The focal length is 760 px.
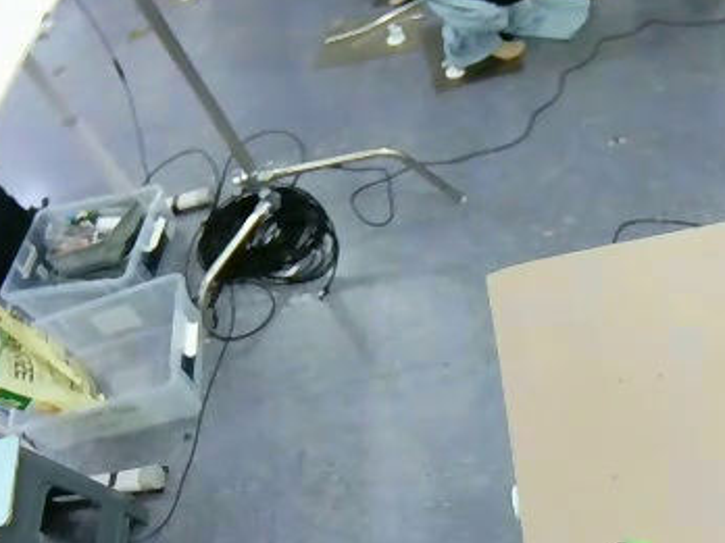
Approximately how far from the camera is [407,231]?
6.478 ft

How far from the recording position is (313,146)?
2.330 meters

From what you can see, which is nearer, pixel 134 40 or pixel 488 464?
pixel 488 464

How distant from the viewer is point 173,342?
71.29 inches

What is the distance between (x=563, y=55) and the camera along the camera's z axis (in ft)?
7.272

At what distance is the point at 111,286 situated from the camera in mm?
2038

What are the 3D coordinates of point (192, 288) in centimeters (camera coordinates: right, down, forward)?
(-47.7, 4.1, 209.1)

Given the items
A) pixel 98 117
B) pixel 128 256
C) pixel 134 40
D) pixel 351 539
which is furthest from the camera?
pixel 134 40

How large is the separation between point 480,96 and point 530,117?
194 millimetres

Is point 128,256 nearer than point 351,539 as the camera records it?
No

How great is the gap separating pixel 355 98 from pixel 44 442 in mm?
1418

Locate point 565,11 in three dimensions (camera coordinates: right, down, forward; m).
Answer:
(0.643, -0.850, 2.285)

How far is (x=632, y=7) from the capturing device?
226.7 cm

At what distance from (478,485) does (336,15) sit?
196.5cm

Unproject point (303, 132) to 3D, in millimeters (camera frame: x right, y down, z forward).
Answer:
(-189, -450, 2398)

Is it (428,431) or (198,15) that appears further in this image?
(198,15)

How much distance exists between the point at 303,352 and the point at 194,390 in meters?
0.284

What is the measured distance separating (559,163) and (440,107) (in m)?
0.461

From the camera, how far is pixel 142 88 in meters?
3.019

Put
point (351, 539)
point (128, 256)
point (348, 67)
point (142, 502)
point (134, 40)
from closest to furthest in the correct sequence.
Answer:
1. point (351, 539)
2. point (142, 502)
3. point (128, 256)
4. point (348, 67)
5. point (134, 40)

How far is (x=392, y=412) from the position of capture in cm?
164.7

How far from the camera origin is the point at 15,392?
173.7cm

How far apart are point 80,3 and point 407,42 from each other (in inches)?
93.20
